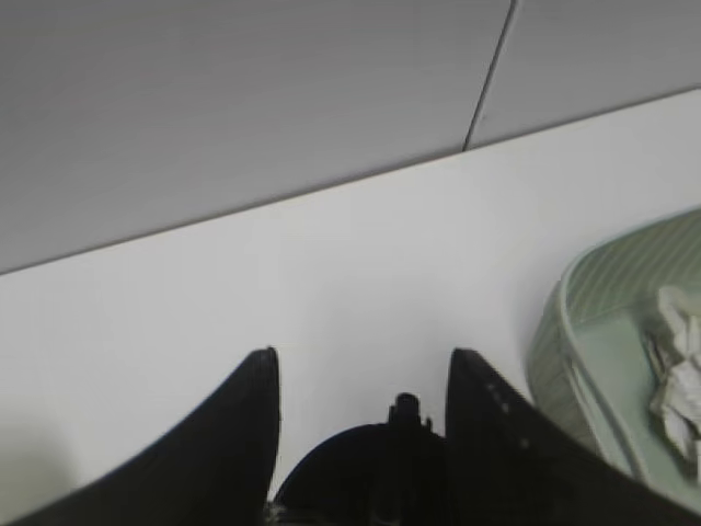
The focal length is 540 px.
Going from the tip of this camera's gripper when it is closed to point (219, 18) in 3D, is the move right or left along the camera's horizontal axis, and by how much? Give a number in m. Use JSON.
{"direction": "left", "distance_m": 0.055}

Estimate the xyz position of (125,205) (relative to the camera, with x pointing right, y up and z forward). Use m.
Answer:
(-0.124, 0.021, 0.298)

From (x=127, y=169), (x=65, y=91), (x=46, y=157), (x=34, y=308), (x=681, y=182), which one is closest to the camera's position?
(x=65, y=91)

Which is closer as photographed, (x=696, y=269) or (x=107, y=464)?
(x=107, y=464)

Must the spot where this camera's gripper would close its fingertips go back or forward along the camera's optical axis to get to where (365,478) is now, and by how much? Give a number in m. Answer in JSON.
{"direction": "forward", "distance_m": 0.048}

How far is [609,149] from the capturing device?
364mm

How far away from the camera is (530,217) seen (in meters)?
0.34

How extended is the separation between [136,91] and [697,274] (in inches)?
11.87

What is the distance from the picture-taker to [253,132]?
0.920 ft

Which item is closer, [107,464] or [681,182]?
[107,464]

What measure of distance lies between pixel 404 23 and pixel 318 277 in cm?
14.3

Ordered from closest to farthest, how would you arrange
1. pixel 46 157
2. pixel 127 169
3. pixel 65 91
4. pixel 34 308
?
pixel 65 91, pixel 46 157, pixel 127 169, pixel 34 308

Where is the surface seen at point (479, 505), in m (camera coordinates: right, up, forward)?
(0.023, -0.046, 0.096)

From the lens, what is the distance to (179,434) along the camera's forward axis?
0.08 m

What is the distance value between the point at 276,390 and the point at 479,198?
0.26 m

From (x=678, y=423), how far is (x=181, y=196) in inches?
10.97

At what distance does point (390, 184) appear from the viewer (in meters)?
0.34

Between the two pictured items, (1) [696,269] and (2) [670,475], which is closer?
(2) [670,475]

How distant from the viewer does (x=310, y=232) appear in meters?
0.33

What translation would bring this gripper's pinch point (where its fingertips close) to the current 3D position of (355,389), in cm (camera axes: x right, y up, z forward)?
(0.0, -4.1, 16.2)

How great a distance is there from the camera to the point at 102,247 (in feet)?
1.05

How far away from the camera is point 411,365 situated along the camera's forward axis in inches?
11.39

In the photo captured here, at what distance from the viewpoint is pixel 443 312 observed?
304 millimetres

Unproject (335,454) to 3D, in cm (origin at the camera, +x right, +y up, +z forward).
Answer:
(-0.5, -6.6, 16.9)

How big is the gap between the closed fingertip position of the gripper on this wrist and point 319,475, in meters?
0.06

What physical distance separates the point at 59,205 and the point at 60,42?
0.10 meters

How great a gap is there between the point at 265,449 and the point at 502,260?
0.799 feet
